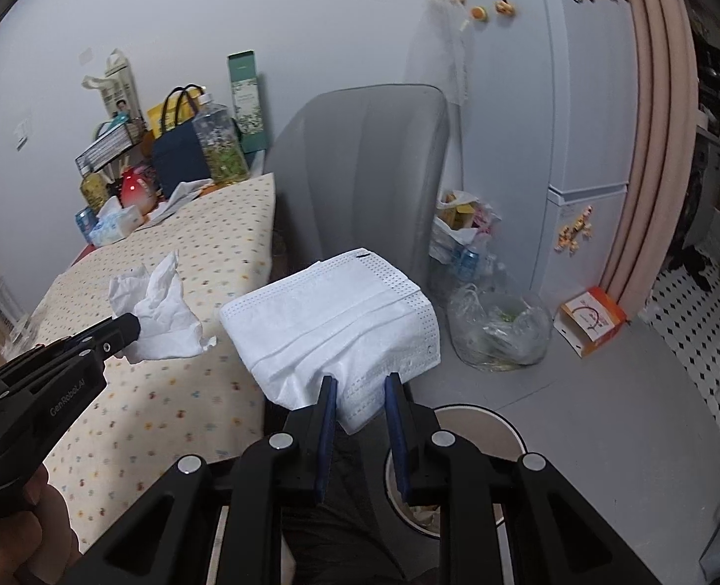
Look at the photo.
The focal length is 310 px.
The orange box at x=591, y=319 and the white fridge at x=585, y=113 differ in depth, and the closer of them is the white fridge.
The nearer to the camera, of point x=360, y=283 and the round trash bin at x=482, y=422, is point x=360, y=283.
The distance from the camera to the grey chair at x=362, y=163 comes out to 0.527 m.
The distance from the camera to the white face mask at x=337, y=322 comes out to 0.145 m.
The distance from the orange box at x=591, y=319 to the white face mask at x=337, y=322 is 1.181 m.
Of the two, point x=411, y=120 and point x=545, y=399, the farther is point x=545, y=399.
